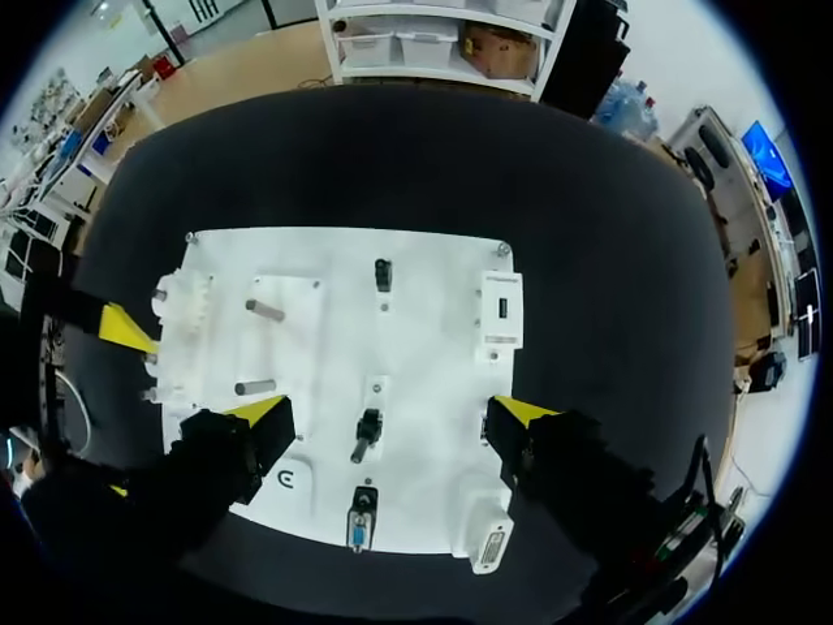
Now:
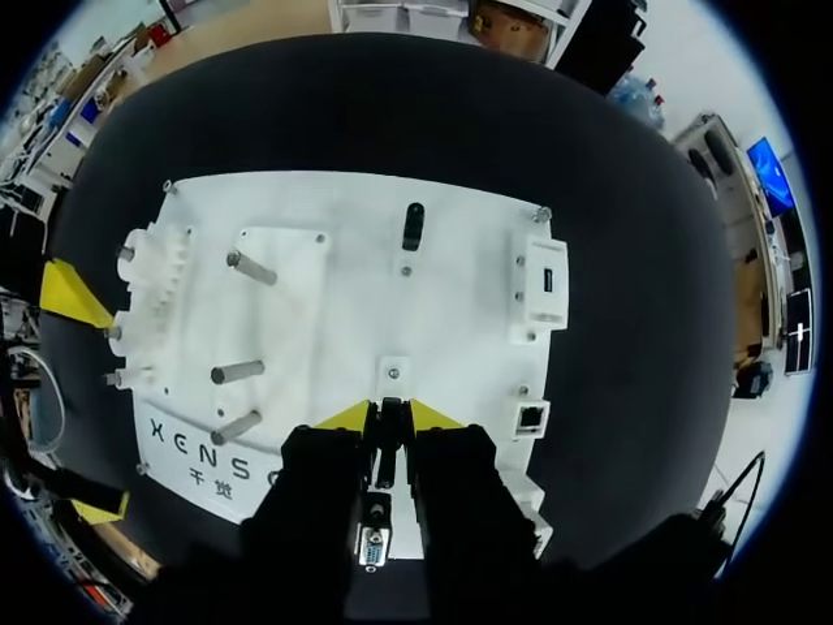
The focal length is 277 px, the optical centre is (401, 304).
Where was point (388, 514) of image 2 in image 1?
[374, 505]
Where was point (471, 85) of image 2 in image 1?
[443, 131]
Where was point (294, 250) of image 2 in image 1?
[297, 294]
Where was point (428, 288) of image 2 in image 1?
[403, 320]
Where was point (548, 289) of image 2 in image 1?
[503, 316]
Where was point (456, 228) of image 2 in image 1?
[425, 269]
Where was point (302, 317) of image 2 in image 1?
[305, 346]
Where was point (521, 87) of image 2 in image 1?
[490, 126]
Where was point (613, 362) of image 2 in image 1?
[582, 374]
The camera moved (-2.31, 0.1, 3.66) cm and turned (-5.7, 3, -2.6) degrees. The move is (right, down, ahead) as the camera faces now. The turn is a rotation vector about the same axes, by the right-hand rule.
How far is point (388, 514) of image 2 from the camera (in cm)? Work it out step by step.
Same point in image 1: (374, 505)
Lens distortion: too large to triangulate
Estimated depth ≈ 11.2 cm
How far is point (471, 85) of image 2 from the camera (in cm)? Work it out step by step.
Same point in image 1: (443, 131)
Lens distortion: too large to triangulate
Estimated depth ≈ 17.8 cm
